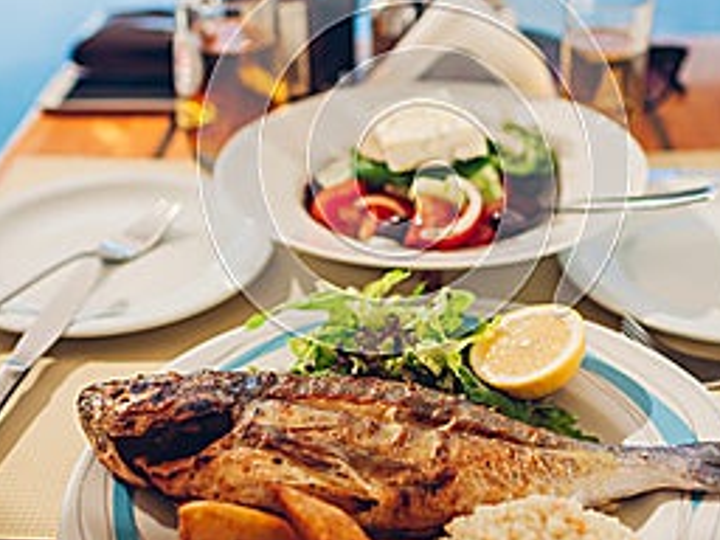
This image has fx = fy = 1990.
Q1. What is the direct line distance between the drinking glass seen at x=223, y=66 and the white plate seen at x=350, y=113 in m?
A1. 0.11

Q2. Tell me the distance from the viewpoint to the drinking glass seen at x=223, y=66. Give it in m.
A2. 1.34

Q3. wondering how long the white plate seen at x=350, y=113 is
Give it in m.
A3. 0.27

